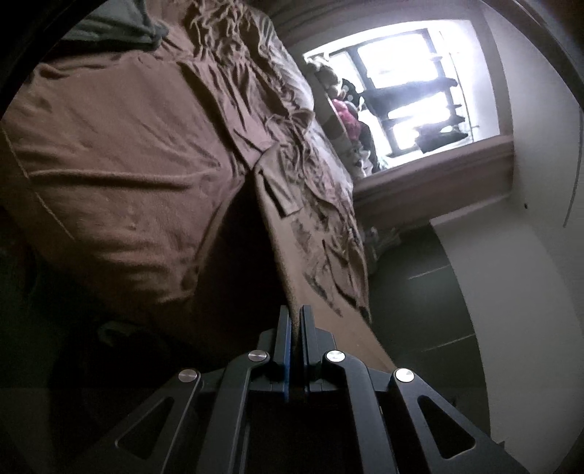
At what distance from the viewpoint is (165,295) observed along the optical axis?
0.187m

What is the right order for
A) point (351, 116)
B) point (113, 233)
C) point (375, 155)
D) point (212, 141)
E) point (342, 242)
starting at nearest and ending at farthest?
point (113, 233)
point (212, 141)
point (342, 242)
point (351, 116)
point (375, 155)

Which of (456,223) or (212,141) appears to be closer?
(212,141)

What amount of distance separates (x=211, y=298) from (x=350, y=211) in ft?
3.852

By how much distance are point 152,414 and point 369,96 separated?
97.81 inches

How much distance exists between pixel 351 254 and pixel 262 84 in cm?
79.9

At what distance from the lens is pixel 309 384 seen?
2.69 inches

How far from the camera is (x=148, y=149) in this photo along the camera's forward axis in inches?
8.15

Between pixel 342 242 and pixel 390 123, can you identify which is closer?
pixel 342 242

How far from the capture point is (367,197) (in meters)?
1.945

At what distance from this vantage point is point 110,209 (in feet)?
0.492

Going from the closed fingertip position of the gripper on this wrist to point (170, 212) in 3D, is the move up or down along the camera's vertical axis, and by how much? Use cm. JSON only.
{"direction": "up", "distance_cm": 7.9}

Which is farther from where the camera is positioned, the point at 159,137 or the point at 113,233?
the point at 159,137

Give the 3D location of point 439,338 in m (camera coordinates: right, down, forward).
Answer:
(1.190, 0.700, 1.451)

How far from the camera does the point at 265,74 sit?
728mm

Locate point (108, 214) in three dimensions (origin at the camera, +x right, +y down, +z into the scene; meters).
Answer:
(-0.161, -0.033, 0.148)

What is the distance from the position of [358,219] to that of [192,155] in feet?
6.526

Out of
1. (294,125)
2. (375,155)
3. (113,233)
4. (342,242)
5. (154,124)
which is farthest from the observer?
(375,155)

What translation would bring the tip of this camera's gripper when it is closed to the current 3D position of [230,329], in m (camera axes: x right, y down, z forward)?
(-0.073, 0.057, 0.121)

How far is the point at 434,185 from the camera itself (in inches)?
71.77

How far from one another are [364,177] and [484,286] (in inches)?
59.42

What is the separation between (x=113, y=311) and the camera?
0.528 feet

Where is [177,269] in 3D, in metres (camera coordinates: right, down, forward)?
(-0.117, 0.018, 0.208)

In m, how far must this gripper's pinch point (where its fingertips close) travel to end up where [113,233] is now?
0.164

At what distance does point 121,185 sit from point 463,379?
6.696 ft

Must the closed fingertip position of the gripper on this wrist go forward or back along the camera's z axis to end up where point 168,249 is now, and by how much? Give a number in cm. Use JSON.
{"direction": "forward", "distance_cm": 7.4}

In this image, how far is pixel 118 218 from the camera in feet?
0.512
